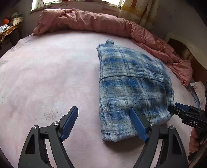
**farther from camera: the blue-and-grey plaid flannel shirt at (130, 88) than point (157, 42)?**
No

**Depth estimate for point (77, 83), please. (in millimeters) Leave out the unit.**
177

**How far does the camera sit from point (81, 143) (millimeters)? Leave out the unit.**
99

**Given point (49, 76) and point (76, 125), return the one closer to the camera.**
point (76, 125)

**So how far away from us is point (88, 133) in this picture (millimeters)? Leave out the unit.**
113

**What's the distance from my viewpoint to point (121, 102) (millimeters)? Leave out the unit.**
115

**Can you measure the blue-and-grey plaid flannel shirt at (130, 88) to point (121, 102) (millimeters)? Leave out the unit.**
30

